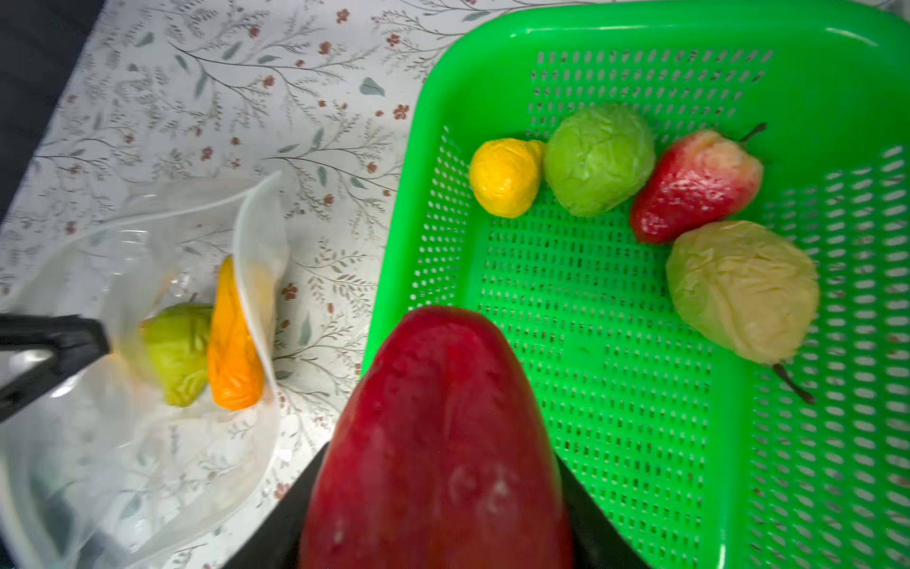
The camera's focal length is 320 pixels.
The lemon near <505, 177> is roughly 0.053 m across.
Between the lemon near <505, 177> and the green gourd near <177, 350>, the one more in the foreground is the lemon.
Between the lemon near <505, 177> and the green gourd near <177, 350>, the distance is 0.300 m.
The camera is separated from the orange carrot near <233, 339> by 0.261 m.
